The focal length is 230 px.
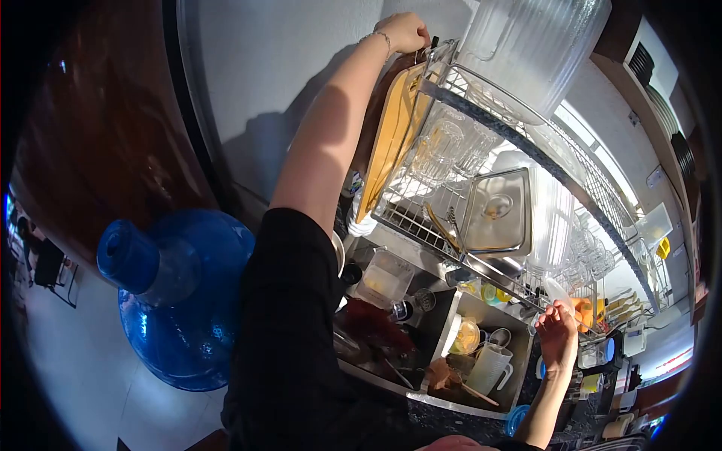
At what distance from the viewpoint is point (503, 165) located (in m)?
0.50

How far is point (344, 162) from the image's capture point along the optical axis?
8.31 inches

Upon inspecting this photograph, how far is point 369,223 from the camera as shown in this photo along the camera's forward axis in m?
0.66

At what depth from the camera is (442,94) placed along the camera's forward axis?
8.09 inches

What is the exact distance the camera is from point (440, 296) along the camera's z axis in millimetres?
774

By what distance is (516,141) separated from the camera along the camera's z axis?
20.1 centimetres

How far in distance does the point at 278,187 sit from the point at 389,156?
0.26 meters

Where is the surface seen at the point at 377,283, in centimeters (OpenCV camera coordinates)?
(5.5, 18.9, 81.4)

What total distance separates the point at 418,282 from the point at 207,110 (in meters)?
1.31

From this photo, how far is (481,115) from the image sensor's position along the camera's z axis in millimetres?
200

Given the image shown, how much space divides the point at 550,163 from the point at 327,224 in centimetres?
25.9

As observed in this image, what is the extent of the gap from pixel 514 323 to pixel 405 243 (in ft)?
1.86

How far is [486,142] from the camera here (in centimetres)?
40.5

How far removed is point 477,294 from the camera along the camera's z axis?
0.74 m

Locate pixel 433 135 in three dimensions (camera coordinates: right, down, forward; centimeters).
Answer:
(13.5, -18.0, 39.3)

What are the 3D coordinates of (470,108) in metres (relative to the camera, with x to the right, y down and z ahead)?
(0.115, -0.130, 0.201)
